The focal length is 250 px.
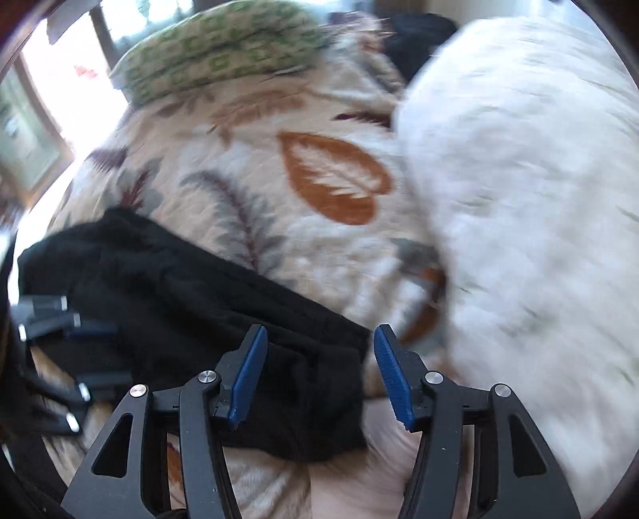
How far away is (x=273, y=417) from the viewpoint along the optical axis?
0.158m

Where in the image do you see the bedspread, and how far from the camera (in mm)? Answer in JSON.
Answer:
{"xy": [248, 159], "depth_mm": 271}

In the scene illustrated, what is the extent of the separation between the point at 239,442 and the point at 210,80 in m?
0.596

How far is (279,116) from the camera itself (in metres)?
0.305

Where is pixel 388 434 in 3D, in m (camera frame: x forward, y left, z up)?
(0.135, -0.049, -0.116)

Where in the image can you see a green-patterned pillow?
(224,52)

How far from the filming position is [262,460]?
0.162 m

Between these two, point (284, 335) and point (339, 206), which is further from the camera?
point (339, 206)

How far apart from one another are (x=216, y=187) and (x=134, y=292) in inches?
5.80

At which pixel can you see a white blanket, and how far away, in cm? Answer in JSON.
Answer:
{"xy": [519, 199], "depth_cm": 8.2}

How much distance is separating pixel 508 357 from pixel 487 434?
0.125 ft

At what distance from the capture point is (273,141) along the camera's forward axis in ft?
0.926

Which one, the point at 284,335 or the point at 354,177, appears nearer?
the point at 284,335

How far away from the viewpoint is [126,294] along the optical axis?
18.9cm

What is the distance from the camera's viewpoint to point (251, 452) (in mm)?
162

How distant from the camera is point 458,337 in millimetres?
112

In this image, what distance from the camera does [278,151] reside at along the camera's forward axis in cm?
27.5

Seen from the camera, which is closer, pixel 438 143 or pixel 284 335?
pixel 438 143

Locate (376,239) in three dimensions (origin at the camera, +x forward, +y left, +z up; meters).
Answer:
(0.228, -0.056, 0.025)

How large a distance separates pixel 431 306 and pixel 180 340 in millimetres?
220
